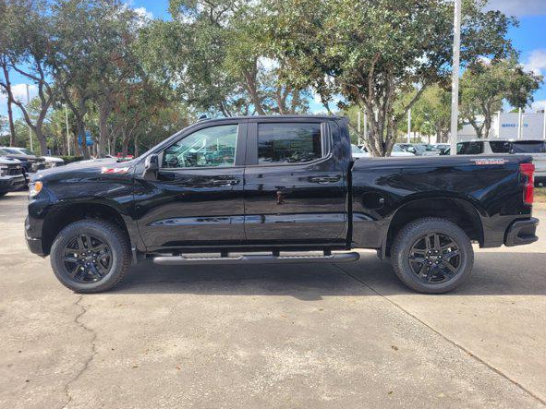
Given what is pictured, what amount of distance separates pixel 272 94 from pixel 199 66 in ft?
22.0

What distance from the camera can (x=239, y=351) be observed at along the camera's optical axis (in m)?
3.79

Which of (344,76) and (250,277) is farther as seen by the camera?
(344,76)

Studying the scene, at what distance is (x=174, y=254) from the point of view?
205 inches

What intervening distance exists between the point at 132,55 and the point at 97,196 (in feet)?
78.8

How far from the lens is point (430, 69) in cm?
1411

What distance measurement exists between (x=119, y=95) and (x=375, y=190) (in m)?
30.3

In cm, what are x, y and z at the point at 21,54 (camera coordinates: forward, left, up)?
(2488, 1325, 794)

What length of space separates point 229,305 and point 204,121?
79.4 inches

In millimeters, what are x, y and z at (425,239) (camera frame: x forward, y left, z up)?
(5104, -1665, -383)

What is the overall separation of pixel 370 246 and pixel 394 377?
197cm

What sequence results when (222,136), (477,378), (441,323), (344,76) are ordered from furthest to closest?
(344,76) → (222,136) → (441,323) → (477,378)

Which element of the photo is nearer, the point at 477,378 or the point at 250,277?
the point at 477,378

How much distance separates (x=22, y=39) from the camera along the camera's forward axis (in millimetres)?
23946

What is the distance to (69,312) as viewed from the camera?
473cm

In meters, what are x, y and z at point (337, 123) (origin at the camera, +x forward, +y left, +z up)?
(5.25, -0.73, 0.91)

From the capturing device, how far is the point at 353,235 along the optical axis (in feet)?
16.7

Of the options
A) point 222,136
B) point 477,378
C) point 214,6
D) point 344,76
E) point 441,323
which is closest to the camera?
point 477,378

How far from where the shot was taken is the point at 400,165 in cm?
498

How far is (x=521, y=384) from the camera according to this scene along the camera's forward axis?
324 centimetres

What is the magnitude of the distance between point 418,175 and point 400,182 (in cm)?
20

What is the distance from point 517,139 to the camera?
14.7 metres

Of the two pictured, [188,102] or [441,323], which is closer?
[441,323]
